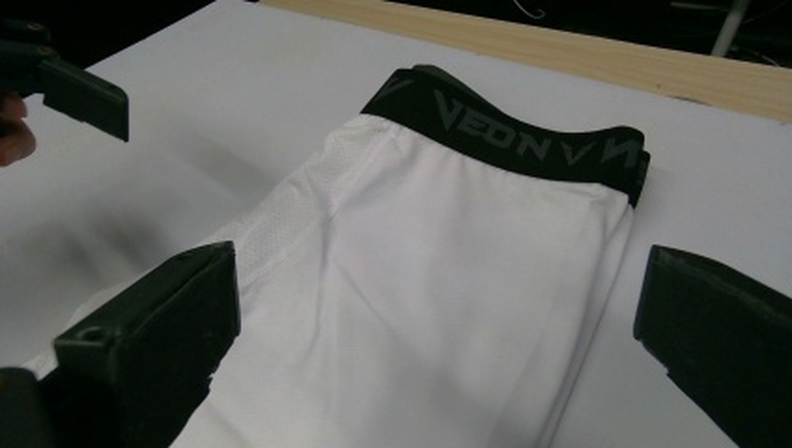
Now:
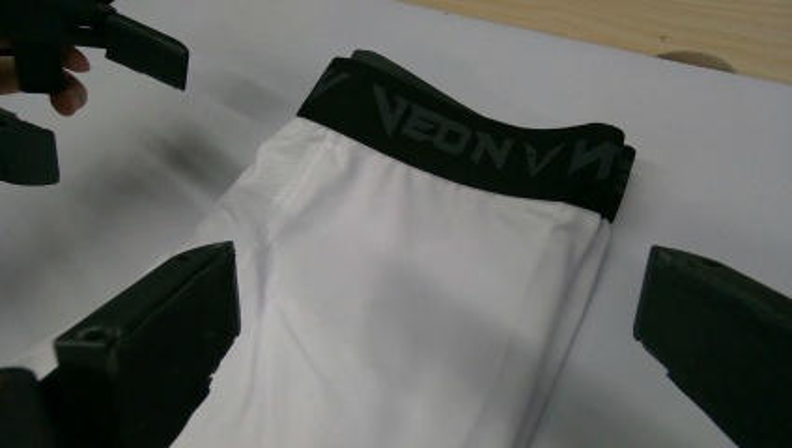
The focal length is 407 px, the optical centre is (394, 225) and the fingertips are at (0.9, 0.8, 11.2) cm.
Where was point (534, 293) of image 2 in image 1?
[574, 256]
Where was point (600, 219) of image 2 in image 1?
[627, 201]
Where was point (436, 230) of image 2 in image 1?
[486, 207]
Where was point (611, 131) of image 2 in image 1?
[635, 133]
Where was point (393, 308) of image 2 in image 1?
[450, 268]
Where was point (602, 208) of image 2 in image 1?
[630, 191]
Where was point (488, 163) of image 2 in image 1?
[531, 155]
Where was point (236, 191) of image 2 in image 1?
[305, 169]
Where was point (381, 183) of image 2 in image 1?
[439, 167]
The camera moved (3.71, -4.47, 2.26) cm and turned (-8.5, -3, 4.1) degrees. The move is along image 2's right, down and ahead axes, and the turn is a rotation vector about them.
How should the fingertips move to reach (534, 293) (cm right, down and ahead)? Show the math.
Same point in image 1: (574, 256)
Lens distortion: small
Corrected for the turn = (574, 256) rotated by (8.5, 3, -4.1) degrees = (600, 181)
Shift in y = 181 − 293 = -112 px
Pixels from centre = 181 − 225 = -44 px
Depth = (focal length × move down − pixels from centre × move ahead) ÷ shift = (407 × (-4.47) − (-44) × 2.26) ÷ (-112) = (-1819.29 − (-99.44)) ÷ (-112) = -1719.85 ÷ (-112) = 15.4 cm
Right of the camera = (x − centre x) × depth ÷ focal length = (534 − 394) × 15.4 ÷ 407 = 5.3 cm
Down from the camera = (y − centre y) × depth ÷ focal length = (293 − 225) × 15.4 ÷ 407 = 2.6 cm
From the fingertips = (right, down, depth) − fingertips = (5.3, 2.6, 15.4) − (0.9, 0.8, 11.2) = (4.4, 1.8, 4.2) cm
Between the fingers? no
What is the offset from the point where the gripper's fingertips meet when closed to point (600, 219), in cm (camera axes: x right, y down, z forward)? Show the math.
Same point in image 1: (627, 201)
Lens distortion: small
Corrected for the turn = (627, 201) rotated by (8.5, 3, -4.1) degrees = (658, 119)
Shift in y = 119 − 219 = -100 px
Pixels from centre = 119 − 225 = -106 px
Depth = (focal length × move down − pixels from centre × move ahead) ÷ shift = (407 × (-4.47) − (-106) × 2.26) ÷ (-100) = (-1819.29 − (-239.56)) ÷ (-100) = -1579.73 ÷ (-100) = 15.8 cm
Right of the camera = (x − centre x) × depth ÷ focal length = (600 − 394) × 15.8 ÷ 407 = 8.0 cm
Down from the camera = (y − centre y) × depth ÷ focal length = (219 − 225) × 15.8 ÷ 407 = -0.2 cm
From the fingertips = (right, down, depth) − fingertips = (8.0, -0.2, 15.8) − (0.9, 0.8, 11.2) = (7.1, -1.0, 4.6) cm
Between the fingers? no
